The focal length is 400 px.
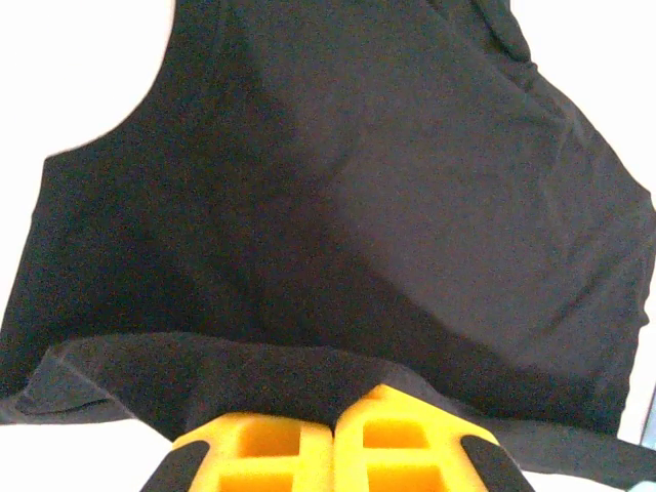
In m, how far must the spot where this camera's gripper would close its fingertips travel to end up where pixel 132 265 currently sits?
0.166

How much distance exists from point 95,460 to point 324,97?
0.256m

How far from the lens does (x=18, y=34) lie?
0.188 metres

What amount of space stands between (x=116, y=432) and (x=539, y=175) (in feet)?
1.420

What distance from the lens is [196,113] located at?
0.232 meters

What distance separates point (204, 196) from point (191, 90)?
0.199 feet

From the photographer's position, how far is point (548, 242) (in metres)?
0.437

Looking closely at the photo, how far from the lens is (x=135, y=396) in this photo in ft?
0.375

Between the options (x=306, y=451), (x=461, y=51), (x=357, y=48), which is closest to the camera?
(x=306, y=451)

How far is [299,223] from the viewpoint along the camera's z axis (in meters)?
0.272

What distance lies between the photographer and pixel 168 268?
0.227 meters

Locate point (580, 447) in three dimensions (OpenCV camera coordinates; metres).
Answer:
(0.272, 0.218, 0.430)

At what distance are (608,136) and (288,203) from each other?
463 millimetres

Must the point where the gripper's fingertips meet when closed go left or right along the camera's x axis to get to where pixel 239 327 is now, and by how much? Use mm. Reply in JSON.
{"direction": "left", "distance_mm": 57}

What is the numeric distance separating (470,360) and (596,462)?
0.217 meters

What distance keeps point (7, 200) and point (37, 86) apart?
0.186 feet

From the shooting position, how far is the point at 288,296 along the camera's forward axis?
0.882ft

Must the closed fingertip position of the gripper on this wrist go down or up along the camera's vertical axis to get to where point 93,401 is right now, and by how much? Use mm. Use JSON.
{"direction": "down", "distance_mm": 45}

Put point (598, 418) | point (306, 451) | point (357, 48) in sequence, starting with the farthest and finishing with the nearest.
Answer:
1. point (598, 418)
2. point (357, 48)
3. point (306, 451)

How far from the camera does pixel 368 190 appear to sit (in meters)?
0.302

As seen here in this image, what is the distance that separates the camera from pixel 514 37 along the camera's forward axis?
1.255 feet

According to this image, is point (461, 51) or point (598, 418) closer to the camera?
point (461, 51)

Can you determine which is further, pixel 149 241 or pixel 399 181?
pixel 399 181

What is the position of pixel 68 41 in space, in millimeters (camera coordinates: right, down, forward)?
(-129, -101, 198)

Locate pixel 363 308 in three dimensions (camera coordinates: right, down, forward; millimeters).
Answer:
(26, 47, 303)

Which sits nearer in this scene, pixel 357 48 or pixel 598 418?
pixel 357 48

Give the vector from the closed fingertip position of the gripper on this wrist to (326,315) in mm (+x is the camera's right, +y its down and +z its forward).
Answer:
(-3, 14, 191)
